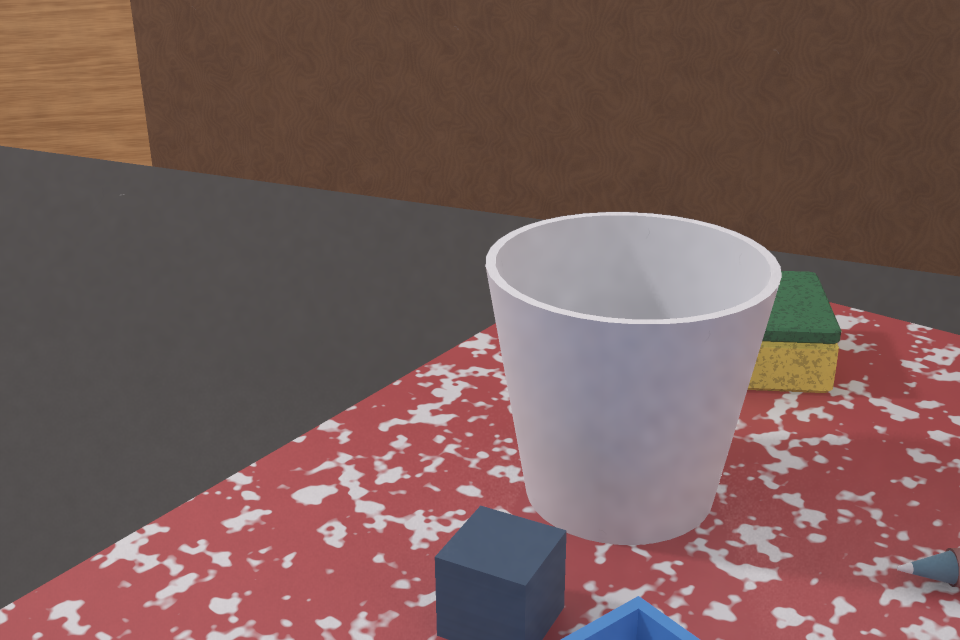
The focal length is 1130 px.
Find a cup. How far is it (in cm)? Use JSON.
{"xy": [627, 385], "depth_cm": 31.1}
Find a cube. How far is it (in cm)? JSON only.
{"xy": [500, 578], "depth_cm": 29.0}
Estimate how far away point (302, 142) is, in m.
0.919
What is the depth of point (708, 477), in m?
0.342
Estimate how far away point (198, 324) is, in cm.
49.1
